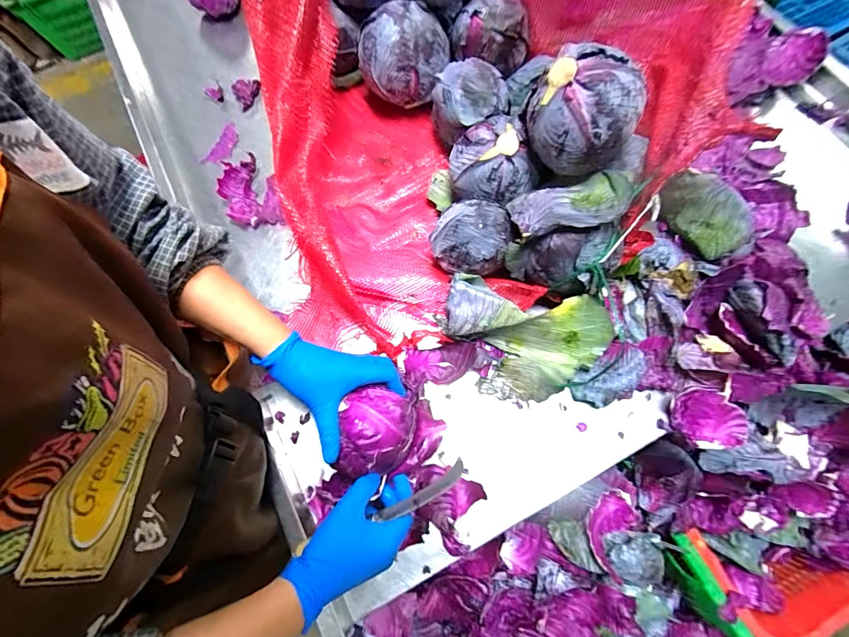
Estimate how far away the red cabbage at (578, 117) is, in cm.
45.6
